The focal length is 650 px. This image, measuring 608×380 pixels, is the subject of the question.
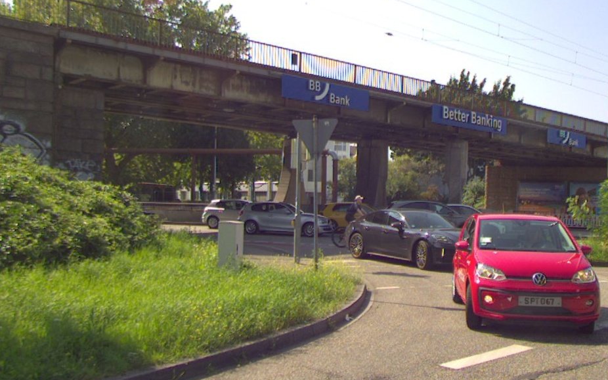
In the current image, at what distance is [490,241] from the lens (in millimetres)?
9924

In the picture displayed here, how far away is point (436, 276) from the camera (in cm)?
1408

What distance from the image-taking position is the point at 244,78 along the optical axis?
26785 mm

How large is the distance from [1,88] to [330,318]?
15466 millimetres

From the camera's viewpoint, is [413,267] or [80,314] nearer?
[80,314]

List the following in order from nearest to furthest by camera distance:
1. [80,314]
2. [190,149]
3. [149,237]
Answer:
[80,314] → [149,237] → [190,149]

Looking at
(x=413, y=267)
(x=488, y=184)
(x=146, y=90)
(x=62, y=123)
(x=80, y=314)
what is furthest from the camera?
(x=488, y=184)

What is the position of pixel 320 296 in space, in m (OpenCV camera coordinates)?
(0.24, 1.47, 9.31)

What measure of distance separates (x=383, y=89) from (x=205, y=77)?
881cm

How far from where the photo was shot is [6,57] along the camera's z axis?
20.0 m

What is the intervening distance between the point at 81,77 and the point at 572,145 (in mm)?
32920

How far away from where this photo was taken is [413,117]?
3341 cm

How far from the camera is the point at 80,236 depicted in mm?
11001

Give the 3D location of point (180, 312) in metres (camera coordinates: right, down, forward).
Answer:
(-1.28, 1.24, 6.83)

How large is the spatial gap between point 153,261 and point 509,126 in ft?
104

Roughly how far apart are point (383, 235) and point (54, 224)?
8.93 m

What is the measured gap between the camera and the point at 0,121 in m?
19.8

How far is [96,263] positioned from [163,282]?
143 centimetres

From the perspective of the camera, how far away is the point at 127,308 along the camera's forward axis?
7052 mm

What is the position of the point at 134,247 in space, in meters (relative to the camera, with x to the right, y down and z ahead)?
(-3.25, 1.06, 12.63)

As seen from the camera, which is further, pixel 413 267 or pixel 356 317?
pixel 413 267

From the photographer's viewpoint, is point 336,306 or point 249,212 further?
point 249,212

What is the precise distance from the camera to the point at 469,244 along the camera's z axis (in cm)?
897
